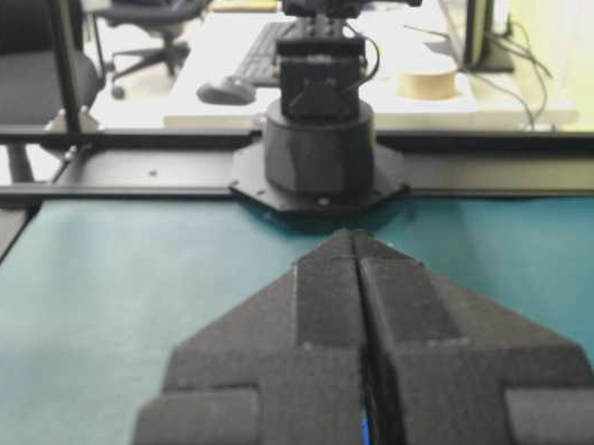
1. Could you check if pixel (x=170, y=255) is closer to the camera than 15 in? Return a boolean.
false
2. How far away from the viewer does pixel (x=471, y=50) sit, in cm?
110.0 cm
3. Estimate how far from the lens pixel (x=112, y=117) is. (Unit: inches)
114.3 in
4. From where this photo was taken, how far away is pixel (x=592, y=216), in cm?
62.2 cm
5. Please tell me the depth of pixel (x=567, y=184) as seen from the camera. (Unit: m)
0.682 m
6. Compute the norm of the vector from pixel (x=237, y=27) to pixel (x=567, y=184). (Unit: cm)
79.9 cm
